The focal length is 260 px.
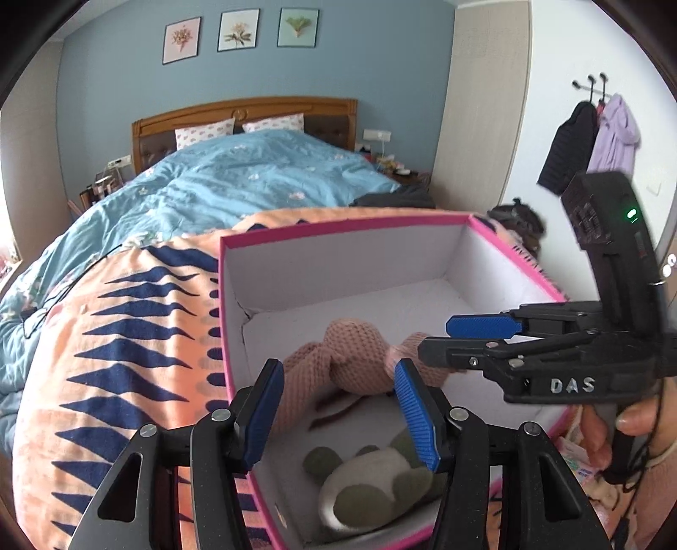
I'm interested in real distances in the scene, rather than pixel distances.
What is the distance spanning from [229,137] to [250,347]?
5.380 ft

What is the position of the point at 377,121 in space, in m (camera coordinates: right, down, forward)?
(0.301, -1.455, 1.765)

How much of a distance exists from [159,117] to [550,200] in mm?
2738

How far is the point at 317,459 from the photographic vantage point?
16.0 centimetres

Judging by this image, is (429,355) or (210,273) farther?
(210,273)

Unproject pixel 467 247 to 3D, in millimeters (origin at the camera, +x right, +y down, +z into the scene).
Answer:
(165, -67, 308)

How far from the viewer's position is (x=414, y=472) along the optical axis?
126mm

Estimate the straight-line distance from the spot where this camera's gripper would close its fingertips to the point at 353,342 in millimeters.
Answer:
54

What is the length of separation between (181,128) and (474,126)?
2.204 metres

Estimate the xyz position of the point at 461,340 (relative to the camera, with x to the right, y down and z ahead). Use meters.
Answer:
(0.068, 0.023, 0.134)

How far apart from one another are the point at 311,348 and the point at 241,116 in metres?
1.963

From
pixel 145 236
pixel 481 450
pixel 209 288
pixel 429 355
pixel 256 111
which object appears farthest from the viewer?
pixel 256 111

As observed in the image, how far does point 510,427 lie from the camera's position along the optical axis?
0.199m

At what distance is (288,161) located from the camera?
49.34 inches

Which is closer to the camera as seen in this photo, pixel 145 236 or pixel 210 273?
pixel 210 273

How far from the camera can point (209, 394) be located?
20.6 cm

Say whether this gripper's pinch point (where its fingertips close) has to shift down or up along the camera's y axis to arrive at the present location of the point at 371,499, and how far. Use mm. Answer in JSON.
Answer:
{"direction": "down", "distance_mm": 72}

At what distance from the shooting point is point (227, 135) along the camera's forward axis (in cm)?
138.7

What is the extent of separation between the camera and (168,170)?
110.7 cm

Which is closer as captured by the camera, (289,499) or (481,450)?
(481,450)

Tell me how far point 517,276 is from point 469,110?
2117 mm

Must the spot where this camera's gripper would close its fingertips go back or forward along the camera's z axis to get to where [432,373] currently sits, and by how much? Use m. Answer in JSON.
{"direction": "forward", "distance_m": 0.063}

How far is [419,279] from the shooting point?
0.340 metres

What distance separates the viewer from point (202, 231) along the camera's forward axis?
574 mm

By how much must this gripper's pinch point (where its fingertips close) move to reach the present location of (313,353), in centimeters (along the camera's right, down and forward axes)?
(-1.8, 0.2, 4.0)

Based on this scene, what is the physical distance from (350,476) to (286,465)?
2.77 inches

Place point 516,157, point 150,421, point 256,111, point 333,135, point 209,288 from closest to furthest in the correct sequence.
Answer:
point 150,421, point 209,288, point 516,157, point 256,111, point 333,135
